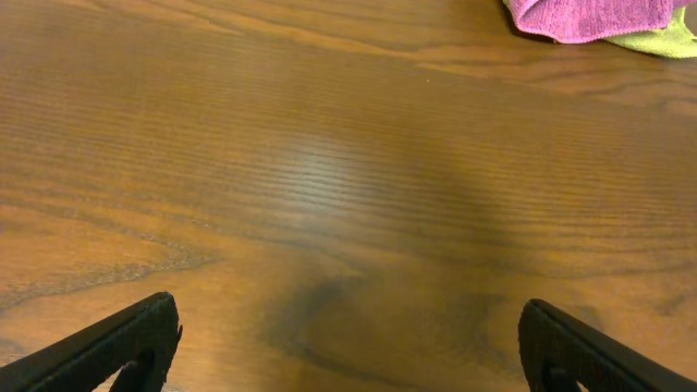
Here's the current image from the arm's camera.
left-right and up-down from the gripper axis to the purple cloth near 574,21	right: 20.8 centimetres; up: 8.3 centimetres
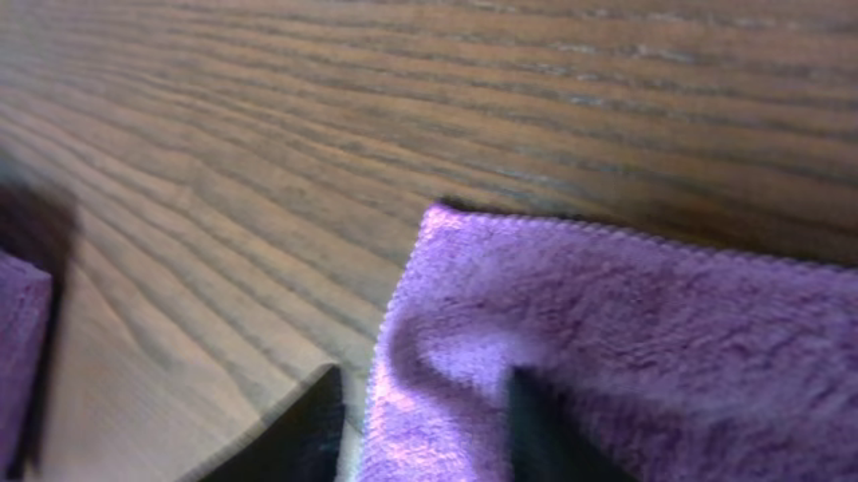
left-right and up-down from the gripper axis to the purple cloth near 692,339	right: 5.0 centimetres; up: 2.1 centimetres
